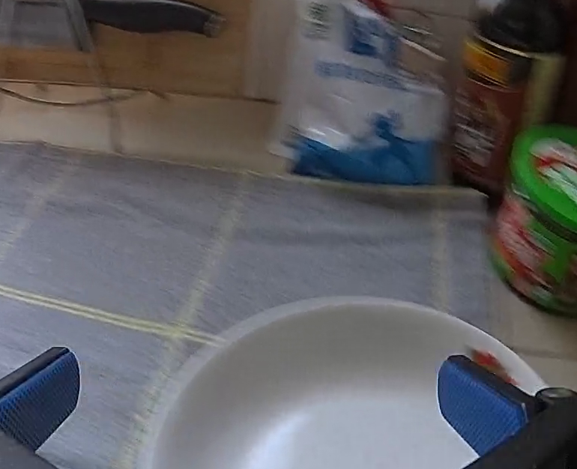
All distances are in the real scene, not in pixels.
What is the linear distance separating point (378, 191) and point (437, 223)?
4.8 cm

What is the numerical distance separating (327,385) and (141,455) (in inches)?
3.82

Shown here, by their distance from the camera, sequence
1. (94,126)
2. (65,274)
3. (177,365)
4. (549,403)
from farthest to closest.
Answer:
(94,126) > (65,274) > (177,365) > (549,403)

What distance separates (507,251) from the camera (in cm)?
33.3

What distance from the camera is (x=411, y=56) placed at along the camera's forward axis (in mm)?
390

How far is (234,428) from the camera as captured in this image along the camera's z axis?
242 millimetres

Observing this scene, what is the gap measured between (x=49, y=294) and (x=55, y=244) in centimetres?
4.6

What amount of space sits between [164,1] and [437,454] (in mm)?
344

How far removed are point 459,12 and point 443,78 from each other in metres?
0.083

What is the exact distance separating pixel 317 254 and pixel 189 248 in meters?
0.082

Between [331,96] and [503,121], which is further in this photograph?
[331,96]

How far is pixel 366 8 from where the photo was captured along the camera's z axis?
0.386 meters

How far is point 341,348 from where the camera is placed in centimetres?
26.8

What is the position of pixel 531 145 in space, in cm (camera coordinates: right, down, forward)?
(15.4, -5.5, 32.4)

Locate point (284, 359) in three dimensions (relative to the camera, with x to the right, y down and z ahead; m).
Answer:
(-0.002, 0.059, 0.260)

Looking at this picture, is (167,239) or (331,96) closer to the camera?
(167,239)

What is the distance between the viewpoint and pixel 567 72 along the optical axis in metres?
0.336

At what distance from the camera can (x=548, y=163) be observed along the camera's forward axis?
31.2 centimetres

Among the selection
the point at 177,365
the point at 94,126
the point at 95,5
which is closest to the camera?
the point at 177,365

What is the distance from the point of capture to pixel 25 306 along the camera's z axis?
1.008 feet

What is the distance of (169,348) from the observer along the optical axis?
0.958ft

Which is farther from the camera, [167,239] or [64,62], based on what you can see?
[64,62]

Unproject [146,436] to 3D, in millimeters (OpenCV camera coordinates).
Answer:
(-68, 98, 250)
